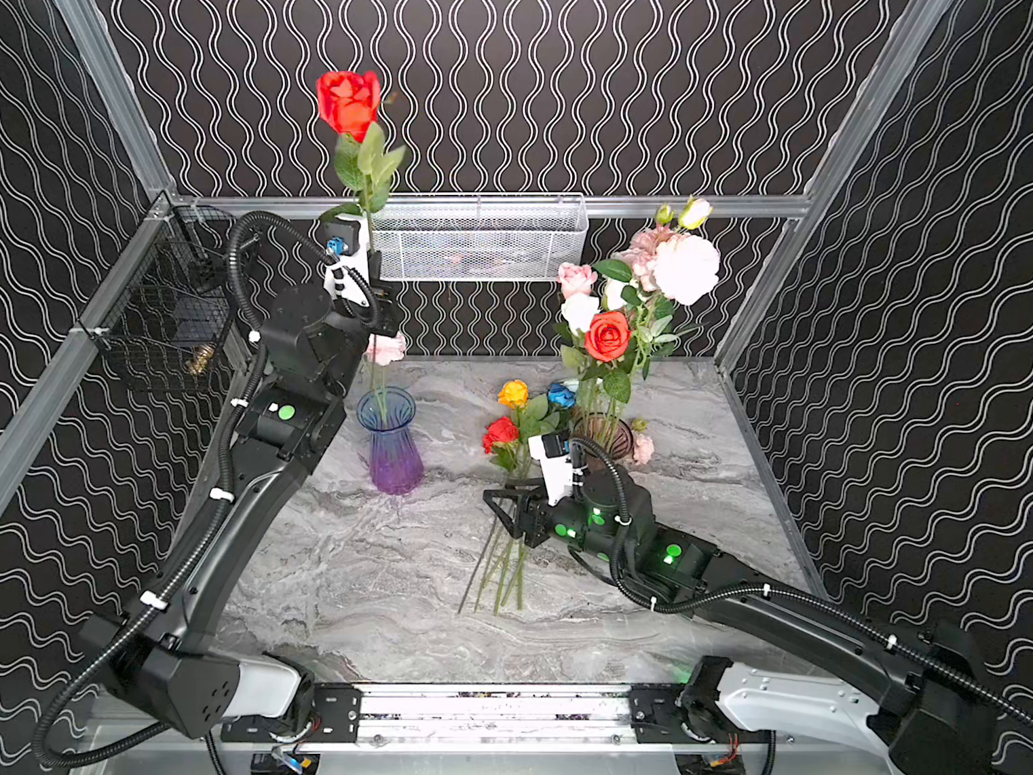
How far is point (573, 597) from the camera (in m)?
0.87
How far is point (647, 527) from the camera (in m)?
0.54
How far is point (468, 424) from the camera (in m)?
1.12
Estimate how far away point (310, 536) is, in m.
0.94
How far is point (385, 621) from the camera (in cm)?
84.7
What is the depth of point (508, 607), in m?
0.86
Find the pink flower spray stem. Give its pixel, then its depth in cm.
(617, 315), 63.5 cm
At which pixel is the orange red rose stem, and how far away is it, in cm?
(608, 335), 63.6 cm
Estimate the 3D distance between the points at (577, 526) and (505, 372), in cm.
63.9
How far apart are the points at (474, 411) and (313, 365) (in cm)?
67.3
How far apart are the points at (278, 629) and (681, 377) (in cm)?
100.0
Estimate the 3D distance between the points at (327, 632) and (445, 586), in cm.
20.8
